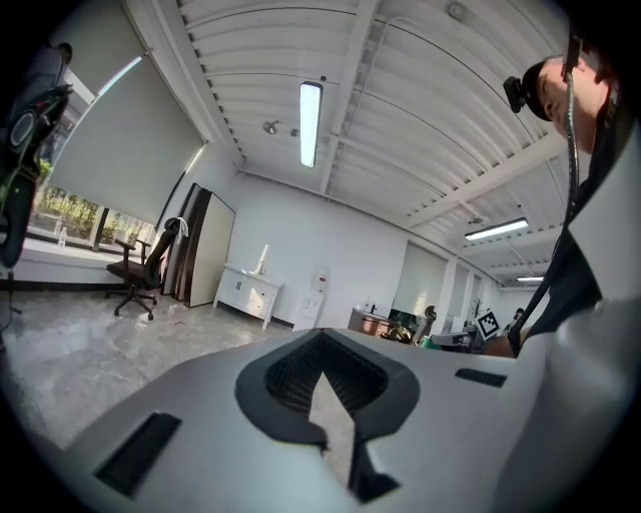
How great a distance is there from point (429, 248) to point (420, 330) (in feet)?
7.89

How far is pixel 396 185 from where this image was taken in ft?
7.58

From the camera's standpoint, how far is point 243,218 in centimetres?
297.4

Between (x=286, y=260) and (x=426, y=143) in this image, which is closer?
(x=426, y=143)

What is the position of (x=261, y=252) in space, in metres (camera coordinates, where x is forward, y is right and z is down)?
(2.930, -1.193, -0.070)

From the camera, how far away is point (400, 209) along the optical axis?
9.647 feet

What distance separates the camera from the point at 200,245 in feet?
6.57

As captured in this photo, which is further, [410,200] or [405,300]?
[405,300]

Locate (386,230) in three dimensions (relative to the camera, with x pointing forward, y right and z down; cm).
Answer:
(326.4, 147.3, -58.1)

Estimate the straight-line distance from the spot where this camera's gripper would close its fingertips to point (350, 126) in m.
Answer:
2.23

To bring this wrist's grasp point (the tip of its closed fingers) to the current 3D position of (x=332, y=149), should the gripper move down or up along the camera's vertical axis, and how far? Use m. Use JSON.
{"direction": "up", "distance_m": 1.496}

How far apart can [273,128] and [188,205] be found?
1.77 metres

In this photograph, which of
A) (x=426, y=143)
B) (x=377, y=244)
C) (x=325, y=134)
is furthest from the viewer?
(x=377, y=244)

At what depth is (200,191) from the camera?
80.02 inches

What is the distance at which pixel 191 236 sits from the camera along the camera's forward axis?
193.4 cm

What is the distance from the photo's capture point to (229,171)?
273.3 centimetres

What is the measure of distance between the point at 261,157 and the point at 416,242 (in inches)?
155.75

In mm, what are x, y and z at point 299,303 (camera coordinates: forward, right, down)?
(2885, -417, 917)

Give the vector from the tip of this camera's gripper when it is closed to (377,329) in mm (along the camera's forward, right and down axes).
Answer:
(2259, 949, 1196)

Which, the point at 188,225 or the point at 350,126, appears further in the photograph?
the point at 188,225

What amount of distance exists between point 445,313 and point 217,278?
538.5 centimetres

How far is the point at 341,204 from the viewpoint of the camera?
10.592 feet

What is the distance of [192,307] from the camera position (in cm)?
188.4

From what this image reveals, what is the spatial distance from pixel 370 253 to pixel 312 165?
81.24 inches

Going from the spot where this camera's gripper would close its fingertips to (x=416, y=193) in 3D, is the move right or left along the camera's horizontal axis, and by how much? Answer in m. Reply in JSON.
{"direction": "right", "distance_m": 1.652}

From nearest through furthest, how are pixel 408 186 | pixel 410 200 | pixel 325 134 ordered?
1. pixel 325 134
2. pixel 408 186
3. pixel 410 200

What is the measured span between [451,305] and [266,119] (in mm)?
5709
